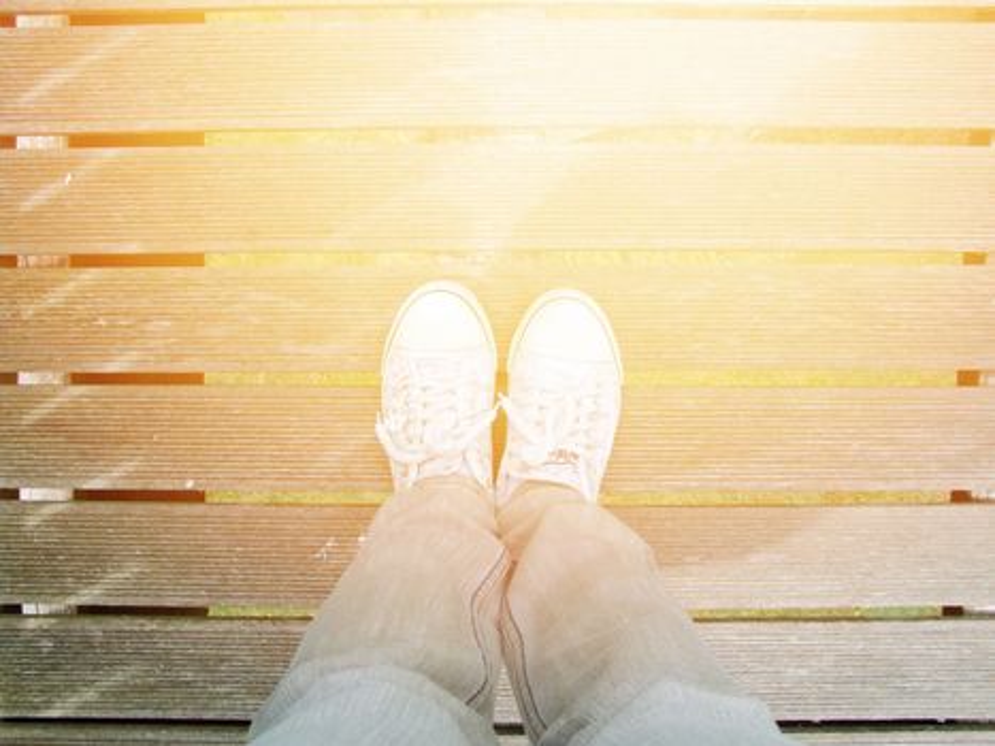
**Question:** will need to grip the white sneaker at column 561, row 395, how wide is it
Answer in a sentence.
**Answer:** To fit around the white sneaker at column 561, row 395, the fingers should spread 103 millimeters.

**Question:** How far from the camera would you say the white sneaker at column 561, row 395 is? Answer in a sentence.
**Answer:** The z-distance from the camera to the white sneaker at column 561, row 395 is 887 millimeters.

